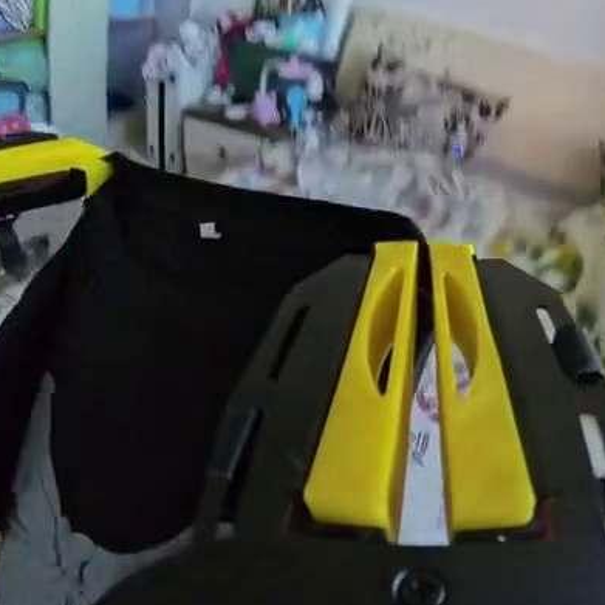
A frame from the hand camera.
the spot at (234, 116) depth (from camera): 1.932 m
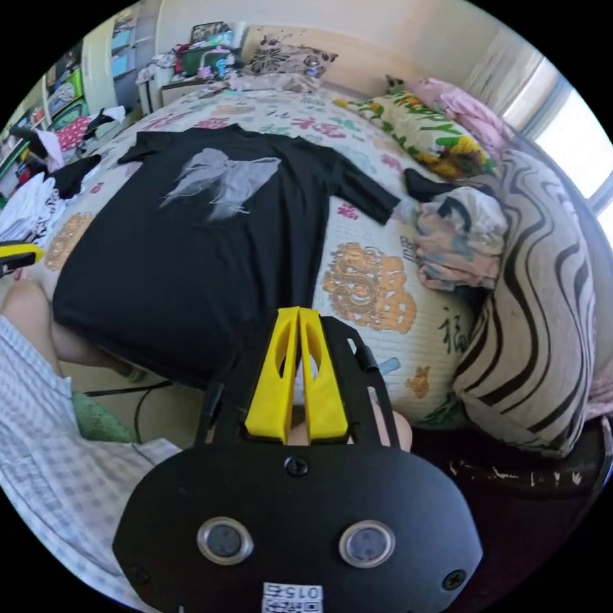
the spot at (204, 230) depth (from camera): 0.301 m
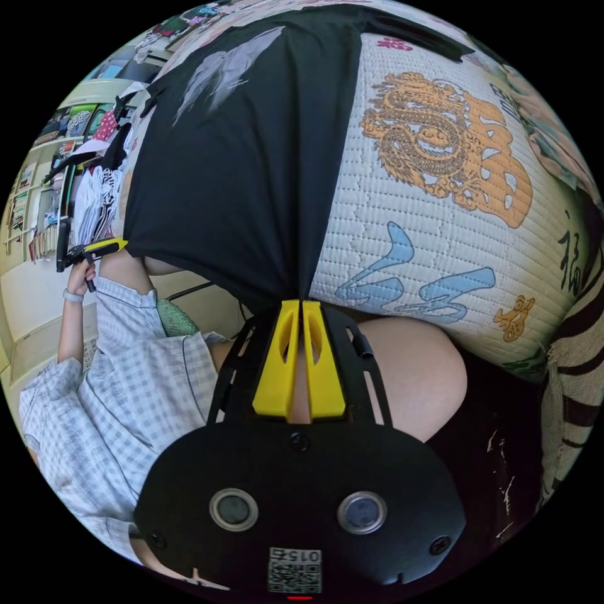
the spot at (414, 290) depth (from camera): 0.139 m
